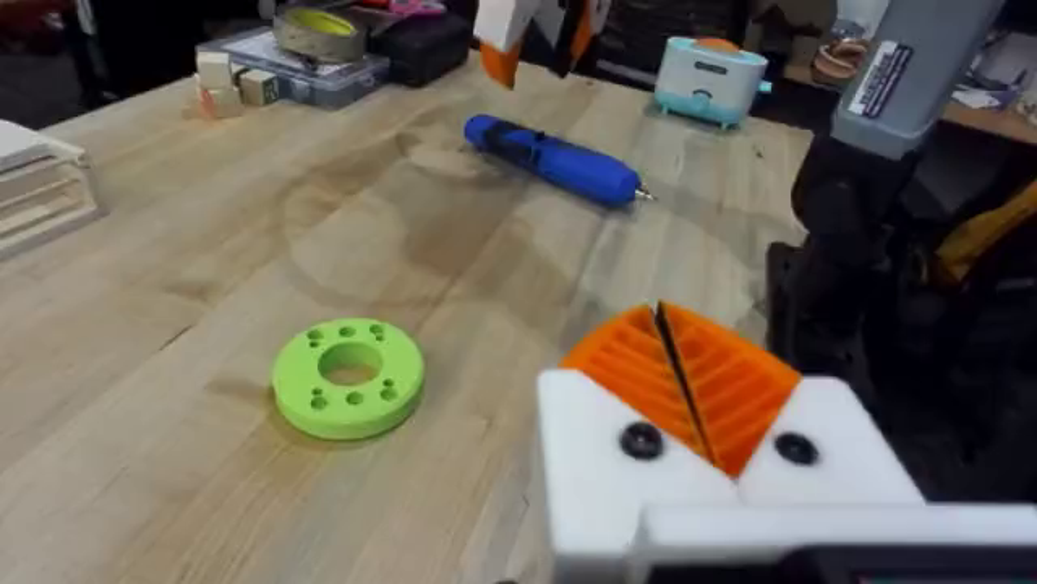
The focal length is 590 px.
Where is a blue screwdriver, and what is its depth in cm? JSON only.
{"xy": [585, 171], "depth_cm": 58.1}
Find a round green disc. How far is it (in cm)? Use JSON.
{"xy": [350, 364], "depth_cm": 37.6}
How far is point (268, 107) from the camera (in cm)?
67.7
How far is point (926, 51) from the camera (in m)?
0.351
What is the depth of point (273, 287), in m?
0.432
